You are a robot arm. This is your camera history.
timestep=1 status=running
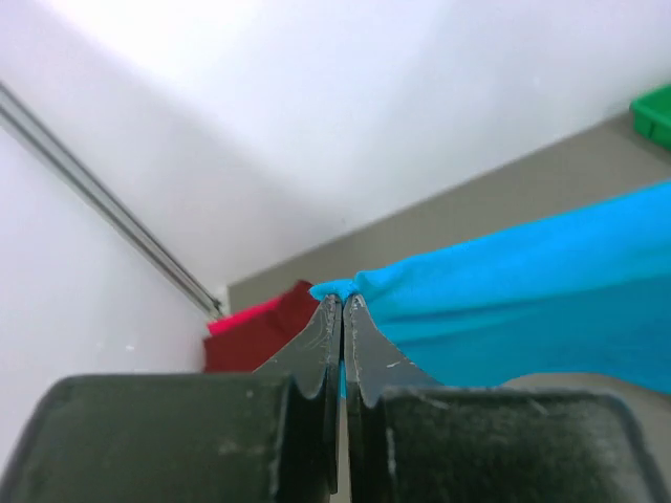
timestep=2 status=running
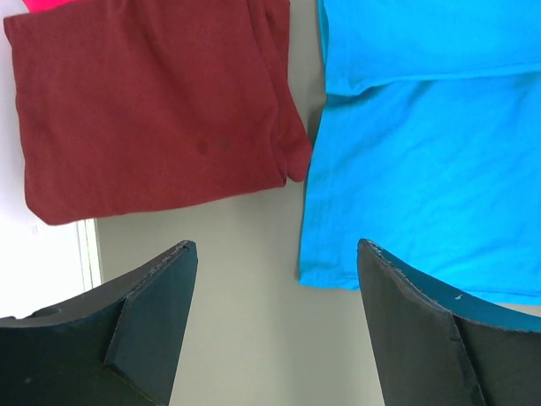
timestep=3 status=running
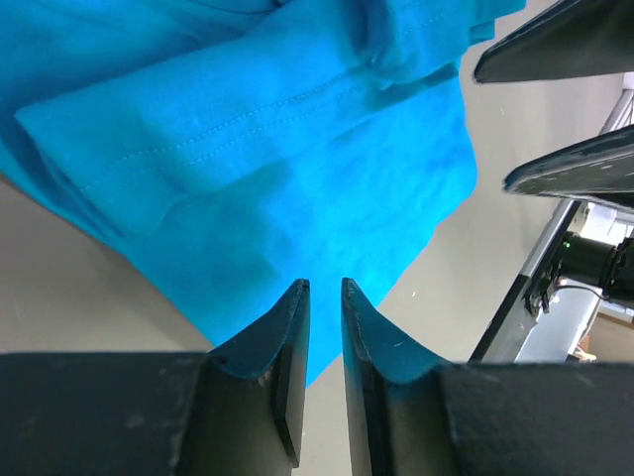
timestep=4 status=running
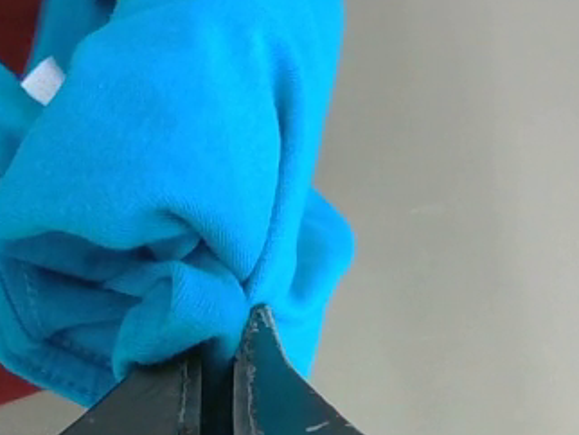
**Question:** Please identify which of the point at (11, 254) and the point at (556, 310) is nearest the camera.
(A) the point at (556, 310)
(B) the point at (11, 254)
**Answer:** (B) the point at (11, 254)

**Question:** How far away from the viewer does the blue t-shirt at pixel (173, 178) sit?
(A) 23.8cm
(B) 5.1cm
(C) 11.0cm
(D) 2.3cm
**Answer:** (C) 11.0cm

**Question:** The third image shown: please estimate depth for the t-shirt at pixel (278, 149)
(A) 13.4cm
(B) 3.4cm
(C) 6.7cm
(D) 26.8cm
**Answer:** (A) 13.4cm

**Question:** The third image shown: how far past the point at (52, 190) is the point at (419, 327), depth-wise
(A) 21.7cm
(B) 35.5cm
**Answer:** (A) 21.7cm

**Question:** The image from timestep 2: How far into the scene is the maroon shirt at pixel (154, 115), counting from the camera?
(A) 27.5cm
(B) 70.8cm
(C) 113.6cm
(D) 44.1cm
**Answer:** (A) 27.5cm

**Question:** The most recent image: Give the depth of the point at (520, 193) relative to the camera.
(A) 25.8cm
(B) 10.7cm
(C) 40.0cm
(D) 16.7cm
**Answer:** (C) 40.0cm

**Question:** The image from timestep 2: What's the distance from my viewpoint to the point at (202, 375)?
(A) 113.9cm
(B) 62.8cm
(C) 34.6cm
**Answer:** (C) 34.6cm

